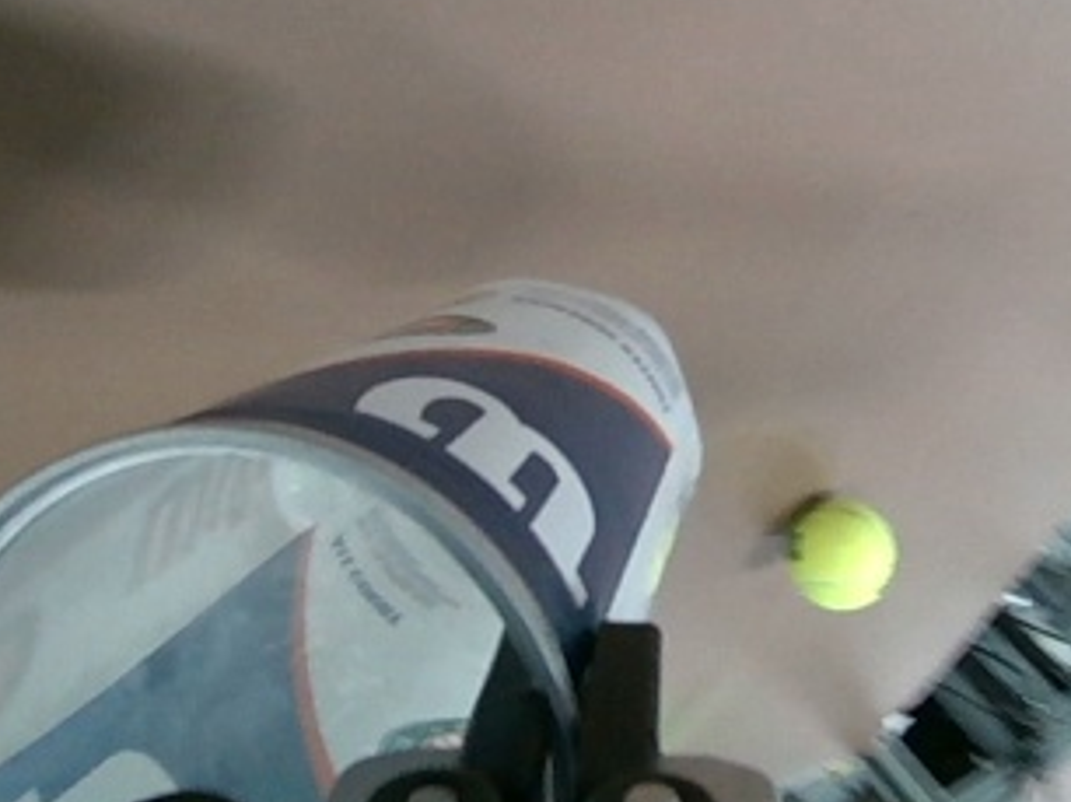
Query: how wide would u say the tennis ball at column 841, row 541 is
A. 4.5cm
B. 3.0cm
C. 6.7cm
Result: C.
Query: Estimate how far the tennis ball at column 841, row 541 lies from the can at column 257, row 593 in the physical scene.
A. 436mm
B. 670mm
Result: B.
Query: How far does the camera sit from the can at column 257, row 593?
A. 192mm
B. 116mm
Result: A.
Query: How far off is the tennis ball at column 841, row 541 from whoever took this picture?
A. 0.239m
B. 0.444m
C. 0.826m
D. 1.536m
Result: C.
